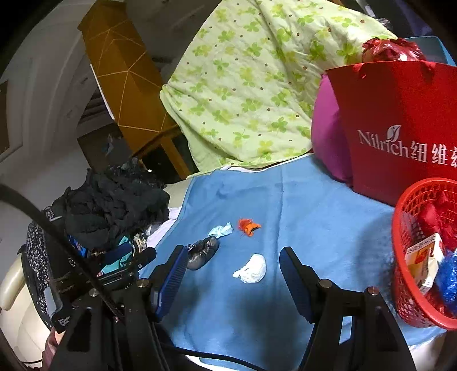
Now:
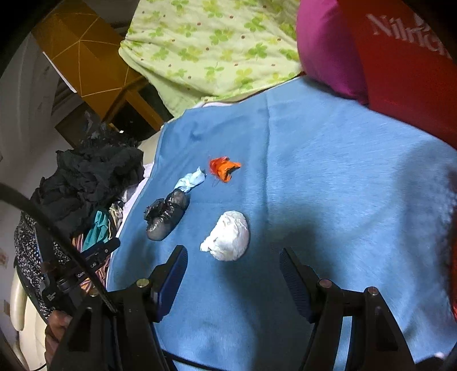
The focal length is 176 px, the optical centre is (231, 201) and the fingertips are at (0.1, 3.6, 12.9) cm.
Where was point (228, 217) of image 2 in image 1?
[256, 257]
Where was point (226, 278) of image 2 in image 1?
[249, 293]
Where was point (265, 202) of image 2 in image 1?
[276, 251]
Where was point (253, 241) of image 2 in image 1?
[268, 273]
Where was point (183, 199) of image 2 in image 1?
[216, 243]
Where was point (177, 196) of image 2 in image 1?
[212, 241]
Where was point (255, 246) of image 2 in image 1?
[269, 275]
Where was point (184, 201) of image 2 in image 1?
[216, 245]
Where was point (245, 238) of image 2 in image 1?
[264, 270]
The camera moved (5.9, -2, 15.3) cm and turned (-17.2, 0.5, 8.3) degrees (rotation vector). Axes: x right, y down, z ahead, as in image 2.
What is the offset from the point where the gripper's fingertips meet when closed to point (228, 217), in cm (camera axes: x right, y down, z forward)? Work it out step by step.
Match in image 1: (256, 257)
Lens distortion: too large to triangulate
Depth: about 20.3 cm
Right of the camera = (x - centre x) * depth / focal length = (228 - 231) * 20.3 / 176 = -0.3 cm
Down from the camera = (y - centre y) * depth / focal length = (217 - 201) * 20.3 / 176 = 1.8 cm
From the fingertips = (right, down, depth) - fingertips = (-0.3, 1.8, 20.3) - (0.1, 3.6, 12.9) = (-0.4, -1.8, 7.4) cm
Would the fingertips close on that exact spot? no
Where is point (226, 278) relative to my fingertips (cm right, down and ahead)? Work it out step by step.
Match in image 1: (249, 293)
Lens distortion: too large to triangulate
Depth: about 20.3 cm
Right of the camera: about -0.6 cm
Down from the camera: about 9.5 cm
From the fingertips = (right, down, depth) - fingertips = (-0.6, 9.5, 20.3) - (0.1, 3.6, 12.9) = (-0.7, 5.9, 7.4) cm
Would the fingertips close on that exact spot? no
